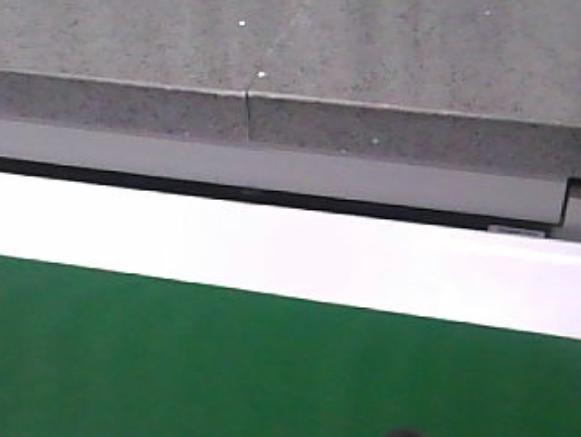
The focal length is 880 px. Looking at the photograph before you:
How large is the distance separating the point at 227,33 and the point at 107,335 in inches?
12.35

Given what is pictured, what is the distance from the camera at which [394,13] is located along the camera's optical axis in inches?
28.10

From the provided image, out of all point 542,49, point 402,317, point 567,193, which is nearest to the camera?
point 402,317

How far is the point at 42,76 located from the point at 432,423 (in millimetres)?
392

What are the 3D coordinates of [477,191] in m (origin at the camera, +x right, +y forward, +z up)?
(0.131, 0.625, 0.019)

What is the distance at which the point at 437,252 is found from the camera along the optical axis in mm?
616

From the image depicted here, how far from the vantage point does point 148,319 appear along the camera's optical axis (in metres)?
0.462

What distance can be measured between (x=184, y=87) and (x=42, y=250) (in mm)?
152

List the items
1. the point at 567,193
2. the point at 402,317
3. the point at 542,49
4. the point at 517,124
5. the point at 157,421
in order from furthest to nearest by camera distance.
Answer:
1. the point at 542,49
2. the point at 567,193
3. the point at 517,124
4. the point at 402,317
5. the point at 157,421

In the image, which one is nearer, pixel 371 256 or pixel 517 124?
pixel 517 124

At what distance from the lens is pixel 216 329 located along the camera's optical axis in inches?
17.90

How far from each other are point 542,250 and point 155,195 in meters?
0.287

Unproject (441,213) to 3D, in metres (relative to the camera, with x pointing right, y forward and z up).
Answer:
(0.110, 0.644, 0.004)

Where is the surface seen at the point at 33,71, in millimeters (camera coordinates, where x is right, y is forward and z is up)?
(-185, 644, 105)

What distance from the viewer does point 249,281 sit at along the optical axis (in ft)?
1.949

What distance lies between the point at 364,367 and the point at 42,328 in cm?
16.9

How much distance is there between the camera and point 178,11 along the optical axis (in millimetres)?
723

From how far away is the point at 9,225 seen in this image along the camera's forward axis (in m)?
0.647

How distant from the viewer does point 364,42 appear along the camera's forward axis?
0.672m

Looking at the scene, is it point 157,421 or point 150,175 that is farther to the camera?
point 150,175

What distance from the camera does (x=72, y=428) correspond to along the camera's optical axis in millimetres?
404

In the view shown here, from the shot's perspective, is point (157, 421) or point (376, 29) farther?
point (376, 29)

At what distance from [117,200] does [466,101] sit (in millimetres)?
267
